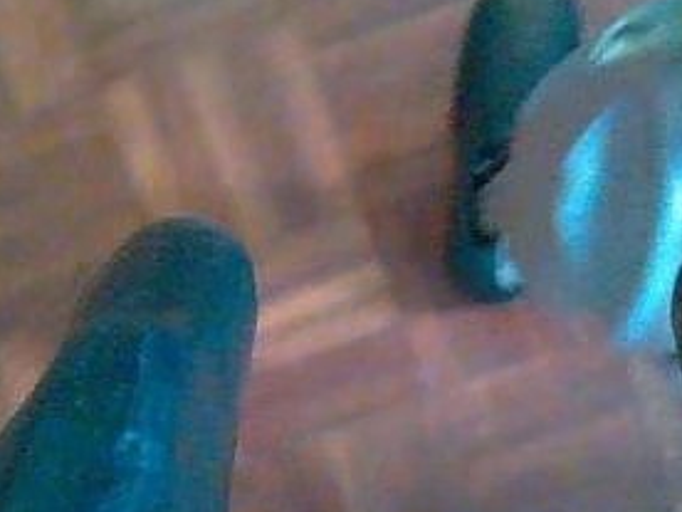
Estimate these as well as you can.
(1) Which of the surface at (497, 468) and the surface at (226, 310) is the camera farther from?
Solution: The surface at (497, 468).
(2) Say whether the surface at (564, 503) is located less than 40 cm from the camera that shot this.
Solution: No.
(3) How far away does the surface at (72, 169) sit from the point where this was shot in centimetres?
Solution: 64.4 cm.
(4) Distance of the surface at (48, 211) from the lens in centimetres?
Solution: 65.0 cm.
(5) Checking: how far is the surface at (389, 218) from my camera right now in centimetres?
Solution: 63.8 cm.
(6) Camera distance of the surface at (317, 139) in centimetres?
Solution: 63.2 cm.
